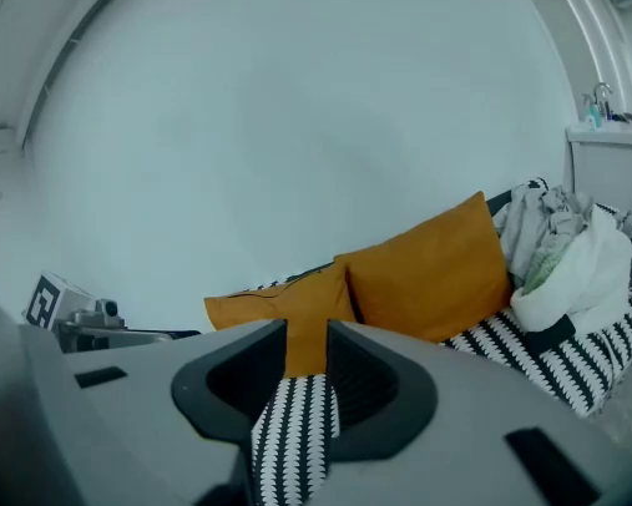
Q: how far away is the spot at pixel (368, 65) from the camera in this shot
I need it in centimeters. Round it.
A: 41 cm
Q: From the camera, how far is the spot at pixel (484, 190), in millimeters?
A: 549 mm
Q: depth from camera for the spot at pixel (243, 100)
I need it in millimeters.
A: 467 mm
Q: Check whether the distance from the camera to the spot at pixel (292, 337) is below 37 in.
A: Yes
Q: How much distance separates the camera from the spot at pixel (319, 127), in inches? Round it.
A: 20 in
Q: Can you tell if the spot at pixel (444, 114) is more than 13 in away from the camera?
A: Yes
